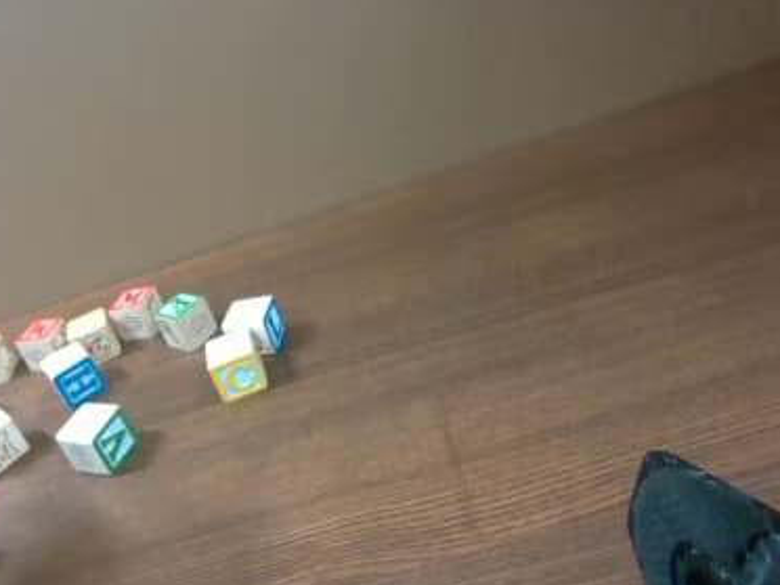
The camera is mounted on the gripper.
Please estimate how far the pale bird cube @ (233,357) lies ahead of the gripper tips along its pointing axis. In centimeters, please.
The remaining forward travel before the fingers are even with the pale bird cube @ (233,357) is 27.8 centimeters.
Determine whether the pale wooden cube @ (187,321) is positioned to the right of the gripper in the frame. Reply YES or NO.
NO
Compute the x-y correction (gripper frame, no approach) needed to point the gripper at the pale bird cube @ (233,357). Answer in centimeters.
In the gripper's own frame, pointing the fingers straight at the pale bird cube @ (233,357) calls for a shift of 4.5 centimeters left and 17.3 centimeters down.
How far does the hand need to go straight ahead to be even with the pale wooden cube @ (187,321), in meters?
Depth-wise, along the approach, the pale wooden cube @ (187,321) lies in front of the fingers by 0.347 meters.
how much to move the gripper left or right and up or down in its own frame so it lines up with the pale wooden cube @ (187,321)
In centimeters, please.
The sideways and vertical offset from the gripper's axis to the pale wooden cube @ (187,321) is 8.6 centimeters left and 19.1 centimeters down.
